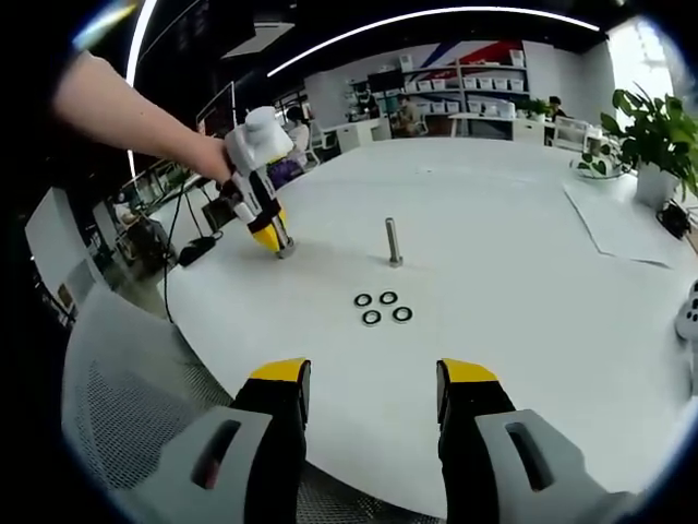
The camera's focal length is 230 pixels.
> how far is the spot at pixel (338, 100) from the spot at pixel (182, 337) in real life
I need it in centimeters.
About 569.8 cm
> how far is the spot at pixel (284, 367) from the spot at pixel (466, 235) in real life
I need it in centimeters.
About 28.7 cm
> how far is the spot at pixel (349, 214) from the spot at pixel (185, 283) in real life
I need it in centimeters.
About 37.2 cm
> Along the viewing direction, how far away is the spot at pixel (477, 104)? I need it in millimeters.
About 3476 mm
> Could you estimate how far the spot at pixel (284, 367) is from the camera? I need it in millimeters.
About 94 mm
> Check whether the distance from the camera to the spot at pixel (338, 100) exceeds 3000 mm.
Yes
